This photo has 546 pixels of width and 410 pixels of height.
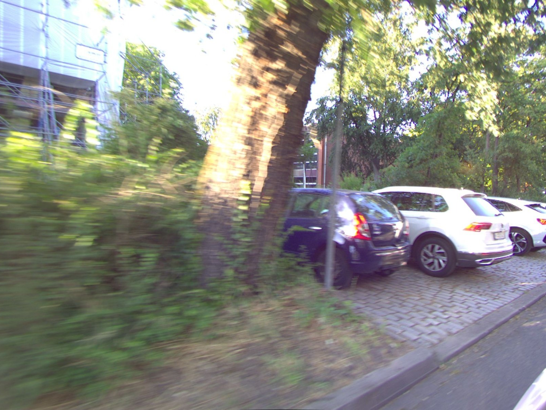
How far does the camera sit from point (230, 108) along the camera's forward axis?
10.7 feet

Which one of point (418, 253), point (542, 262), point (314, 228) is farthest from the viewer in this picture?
point (542, 262)

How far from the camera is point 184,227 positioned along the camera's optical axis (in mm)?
3273

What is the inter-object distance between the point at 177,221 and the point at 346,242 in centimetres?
257

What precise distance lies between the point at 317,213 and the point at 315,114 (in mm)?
2549

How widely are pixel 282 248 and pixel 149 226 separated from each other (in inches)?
116

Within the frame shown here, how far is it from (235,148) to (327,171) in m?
32.5

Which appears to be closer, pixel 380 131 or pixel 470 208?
pixel 470 208

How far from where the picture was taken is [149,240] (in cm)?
351

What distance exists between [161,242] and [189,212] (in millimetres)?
400

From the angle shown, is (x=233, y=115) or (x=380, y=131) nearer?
(x=233, y=115)

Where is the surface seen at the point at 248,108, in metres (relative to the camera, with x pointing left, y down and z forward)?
(0.22, -0.86, 3.15)

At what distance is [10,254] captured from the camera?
2.37 metres

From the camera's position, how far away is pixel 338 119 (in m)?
3.72

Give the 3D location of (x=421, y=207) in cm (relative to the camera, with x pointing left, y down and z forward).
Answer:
(-291, 4, 656)

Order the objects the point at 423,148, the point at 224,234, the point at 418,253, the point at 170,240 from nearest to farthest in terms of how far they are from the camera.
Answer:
the point at 224,234 → the point at 170,240 → the point at 418,253 → the point at 423,148

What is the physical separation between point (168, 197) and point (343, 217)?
8.56ft

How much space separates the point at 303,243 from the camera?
559 cm

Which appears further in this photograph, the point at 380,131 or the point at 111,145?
the point at 380,131

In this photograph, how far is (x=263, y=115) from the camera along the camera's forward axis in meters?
3.18

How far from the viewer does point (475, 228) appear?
19.2ft

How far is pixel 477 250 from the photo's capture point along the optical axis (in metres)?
5.78

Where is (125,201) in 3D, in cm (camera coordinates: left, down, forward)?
(137, -3, 320)
